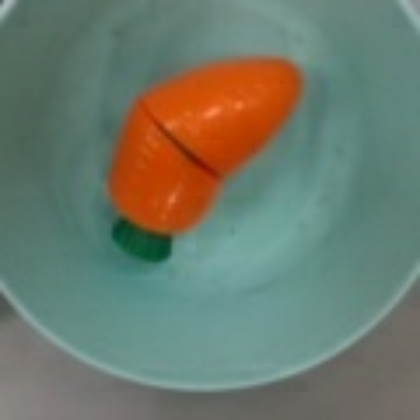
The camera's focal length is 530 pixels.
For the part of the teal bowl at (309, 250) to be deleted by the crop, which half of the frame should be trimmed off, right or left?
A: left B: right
B
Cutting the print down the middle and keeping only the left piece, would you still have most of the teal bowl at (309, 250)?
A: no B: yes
A
